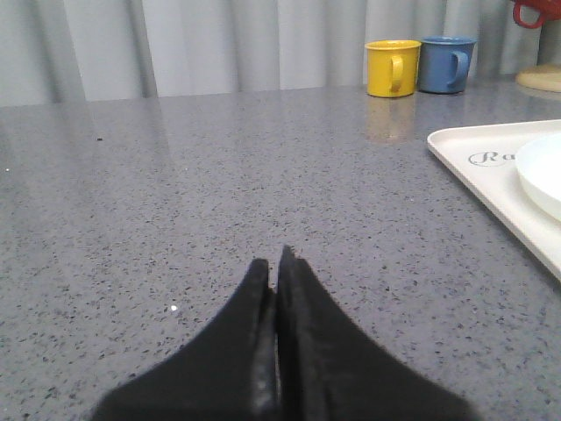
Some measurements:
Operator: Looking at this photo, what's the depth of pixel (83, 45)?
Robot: 657 millimetres
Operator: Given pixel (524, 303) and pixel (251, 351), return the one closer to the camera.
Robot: pixel (251, 351)
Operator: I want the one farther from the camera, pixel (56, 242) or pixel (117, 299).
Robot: pixel (56, 242)
